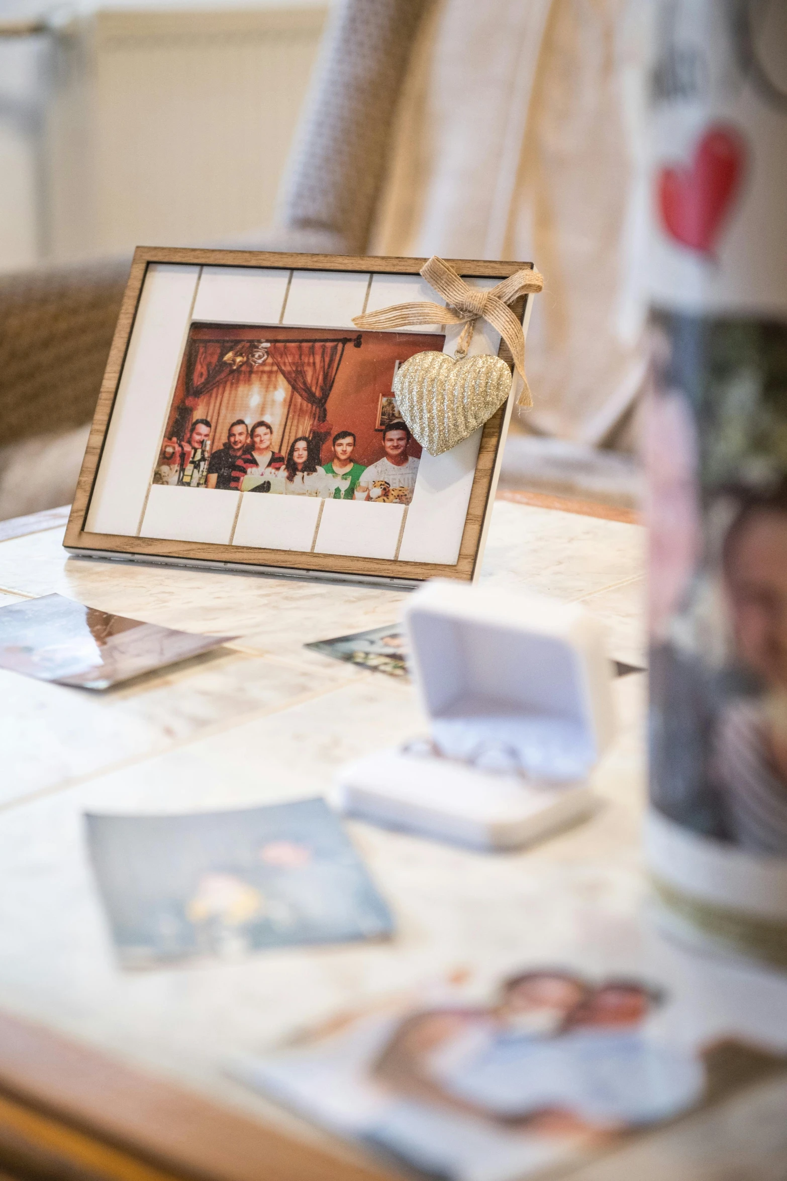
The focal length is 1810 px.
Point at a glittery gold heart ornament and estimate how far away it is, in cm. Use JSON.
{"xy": [461, 377], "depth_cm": 94.8}
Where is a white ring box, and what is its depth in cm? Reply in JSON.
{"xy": [492, 719], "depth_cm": 73.8}
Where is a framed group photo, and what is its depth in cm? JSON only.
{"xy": [281, 422], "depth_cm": 100.8}
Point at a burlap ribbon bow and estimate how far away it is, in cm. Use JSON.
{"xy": [466, 311], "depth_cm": 98.0}
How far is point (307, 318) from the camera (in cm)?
101.9
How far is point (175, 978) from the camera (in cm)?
63.7
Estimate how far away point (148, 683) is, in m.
0.841
